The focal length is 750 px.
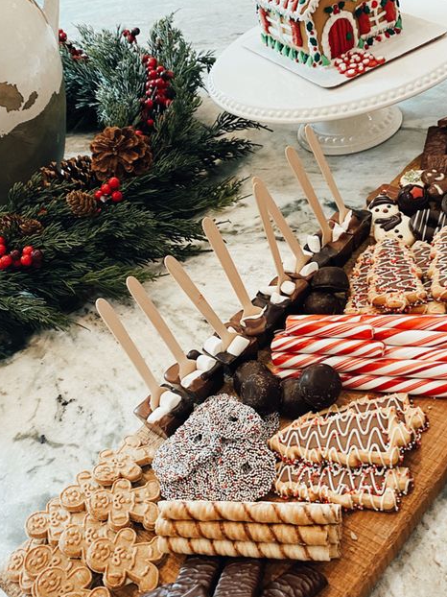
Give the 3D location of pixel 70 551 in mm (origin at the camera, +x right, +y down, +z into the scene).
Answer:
(-154, 255, 760)

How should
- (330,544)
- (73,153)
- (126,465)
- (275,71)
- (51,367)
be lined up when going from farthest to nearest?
(73,153)
(275,71)
(51,367)
(126,465)
(330,544)

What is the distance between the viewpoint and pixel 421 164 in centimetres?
116

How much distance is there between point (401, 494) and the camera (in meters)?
0.71

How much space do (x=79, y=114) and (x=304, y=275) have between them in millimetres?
834

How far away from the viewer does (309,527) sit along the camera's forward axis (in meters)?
0.67

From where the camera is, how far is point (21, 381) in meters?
1.05

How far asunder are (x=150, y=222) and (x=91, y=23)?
1.12 meters

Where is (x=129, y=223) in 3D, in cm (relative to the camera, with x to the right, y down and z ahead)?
(-14, -11, 114)

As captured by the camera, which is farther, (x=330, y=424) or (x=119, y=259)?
(x=119, y=259)

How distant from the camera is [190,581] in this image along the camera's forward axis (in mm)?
677

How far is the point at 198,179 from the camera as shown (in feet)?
4.33

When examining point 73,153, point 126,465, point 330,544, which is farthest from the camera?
point 73,153

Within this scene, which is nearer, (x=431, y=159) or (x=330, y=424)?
(x=330, y=424)

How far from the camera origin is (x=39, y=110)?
46.3 inches

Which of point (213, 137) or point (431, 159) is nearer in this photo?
point (431, 159)

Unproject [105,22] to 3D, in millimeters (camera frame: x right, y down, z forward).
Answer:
(-318, -743, 2026)

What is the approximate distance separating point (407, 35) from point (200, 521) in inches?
35.3

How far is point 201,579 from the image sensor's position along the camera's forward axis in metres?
0.68

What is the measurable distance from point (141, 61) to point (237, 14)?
520mm

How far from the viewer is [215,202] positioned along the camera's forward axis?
1233mm

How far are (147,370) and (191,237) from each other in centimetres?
38

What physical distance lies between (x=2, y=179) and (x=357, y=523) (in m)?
0.78
